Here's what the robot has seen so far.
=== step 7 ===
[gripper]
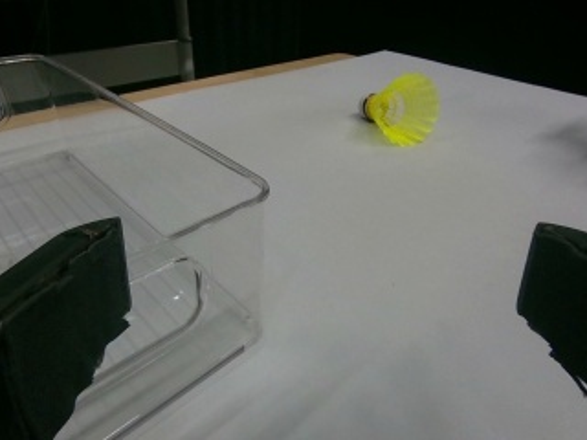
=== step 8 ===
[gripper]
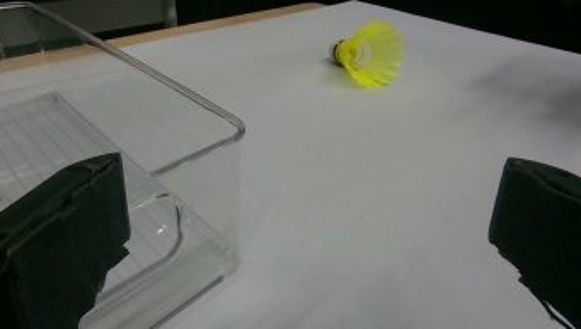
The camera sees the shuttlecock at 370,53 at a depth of 385 mm.
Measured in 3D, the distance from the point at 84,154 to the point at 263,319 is 173 mm.
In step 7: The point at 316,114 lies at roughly 420 mm from the camera.
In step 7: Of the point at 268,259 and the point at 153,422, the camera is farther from the point at 268,259.
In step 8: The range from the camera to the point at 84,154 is 249 mm.
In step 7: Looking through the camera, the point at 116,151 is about 242 mm away.
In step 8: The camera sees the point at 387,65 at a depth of 381 mm.
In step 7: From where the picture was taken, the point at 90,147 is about 277 mm away.
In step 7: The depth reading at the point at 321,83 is 512 mm.
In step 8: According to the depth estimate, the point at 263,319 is 164 mm from the camera.
